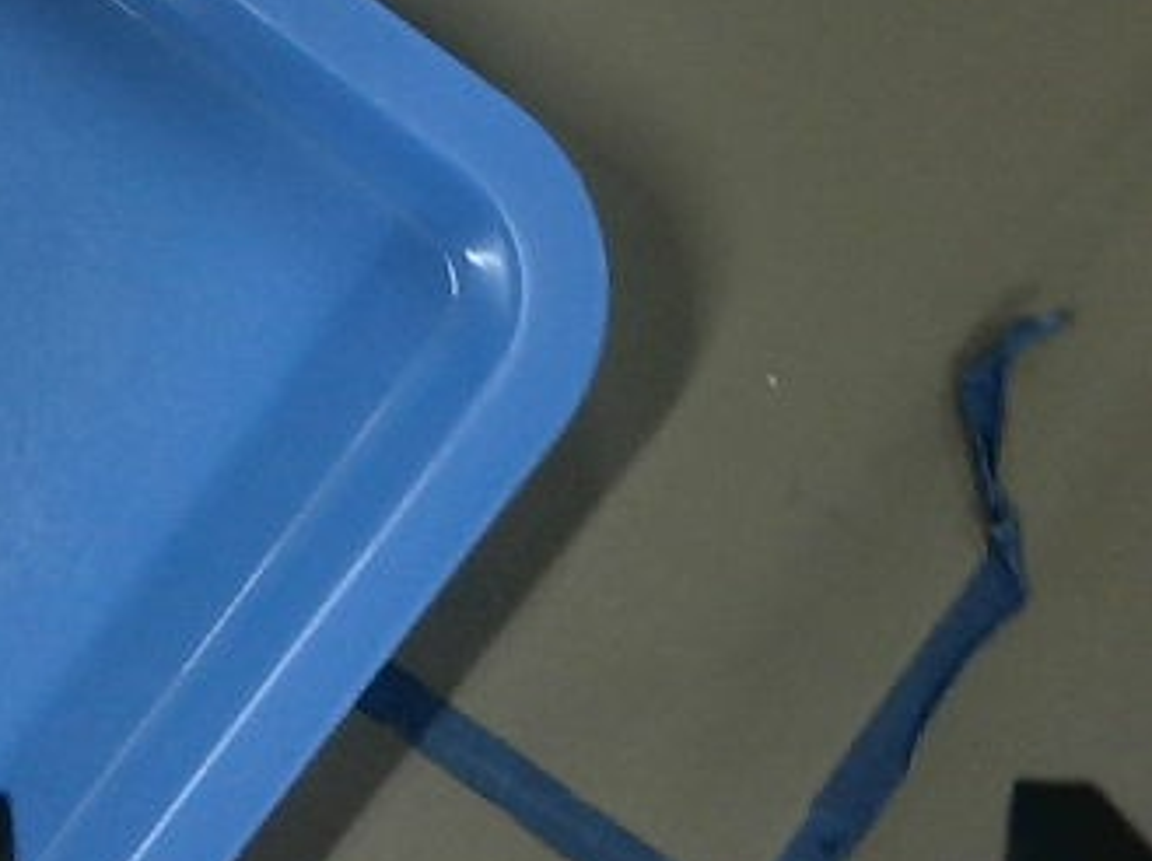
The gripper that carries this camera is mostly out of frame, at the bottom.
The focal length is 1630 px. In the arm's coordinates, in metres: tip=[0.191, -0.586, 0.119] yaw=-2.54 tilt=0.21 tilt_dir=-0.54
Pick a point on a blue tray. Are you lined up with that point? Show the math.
Blue tray: pixel (68, 309)
Spot straight below the gripper: (518, 630)
Error right in the image ≈ -0.077 m
Error up in the image ≈ 0.057 m
Image right, in the arm's axes = (cos(yaw), sin(yaw)) = (cos(-2.54), sin(-2.54)) = (-0.824, -0.566)
Image up, in the arm's axes = (-sin(yaw), cos(yaw)) = (0.566, -0.824)
Move = error right × image right + error up × image up = -0.077 × (-0.824, -0.566) + 0.057 × (0.566, -0.824) = (0.096, -0.003) m
New position = tip + move = (0.191, -0.586) + (0.096, -0.003) = (0.287, -0.589) m
Distance to move = √(0.096² + (-0.003)²) = 0.096 m
Lined up (within 0.02 m)? 0.096 ≥ 0.02, so no
